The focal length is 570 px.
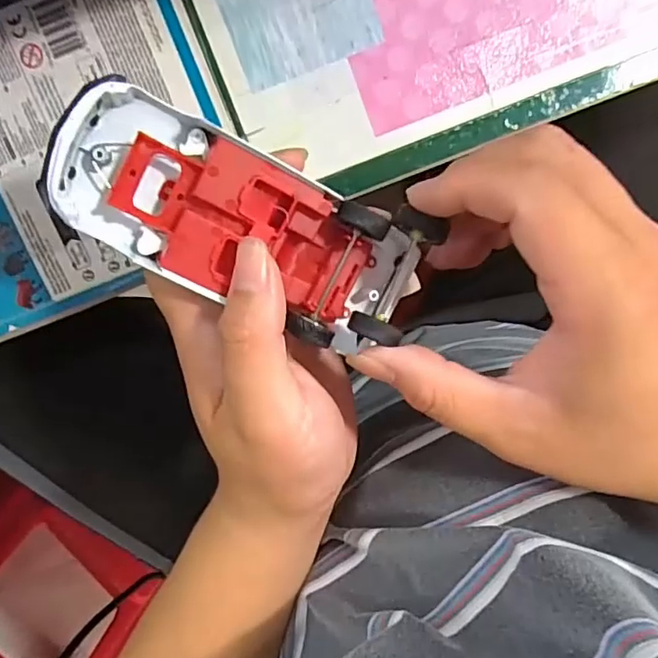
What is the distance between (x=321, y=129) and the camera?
0.931 feet

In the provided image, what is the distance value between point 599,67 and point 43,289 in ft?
0.989

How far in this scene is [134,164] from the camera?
19.1 centimetres

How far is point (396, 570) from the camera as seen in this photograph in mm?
243

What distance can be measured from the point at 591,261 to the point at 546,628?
0.399 ft

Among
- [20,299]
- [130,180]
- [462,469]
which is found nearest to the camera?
[130,180]

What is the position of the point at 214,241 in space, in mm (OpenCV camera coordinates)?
(-40, -30, 196)

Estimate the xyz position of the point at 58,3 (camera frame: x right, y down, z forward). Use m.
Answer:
(-0.128, -0.154, 0.270)

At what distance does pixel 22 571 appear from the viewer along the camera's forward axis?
1.109 m

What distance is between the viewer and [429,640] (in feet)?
0.687

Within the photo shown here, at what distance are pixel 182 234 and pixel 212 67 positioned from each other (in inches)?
4.97

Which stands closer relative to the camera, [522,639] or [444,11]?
[522,639]

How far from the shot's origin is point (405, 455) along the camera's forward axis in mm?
279

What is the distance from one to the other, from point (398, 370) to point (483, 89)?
16.6 cm

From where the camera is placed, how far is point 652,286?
0.540 feet

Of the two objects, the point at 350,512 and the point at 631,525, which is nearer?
the point at 631,525

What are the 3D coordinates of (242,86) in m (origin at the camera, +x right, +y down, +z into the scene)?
(-0.043, -0.119, 0.279)

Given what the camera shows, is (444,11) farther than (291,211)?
Yes

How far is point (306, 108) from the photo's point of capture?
282mm

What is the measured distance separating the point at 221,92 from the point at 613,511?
25.8 centimetres

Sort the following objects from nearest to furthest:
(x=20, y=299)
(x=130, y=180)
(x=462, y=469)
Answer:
(x=130, y=180)
(x=462, y=469)
(x=20, y=299)

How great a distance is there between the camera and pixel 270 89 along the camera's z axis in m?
0.280

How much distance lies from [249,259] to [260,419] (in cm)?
5.4
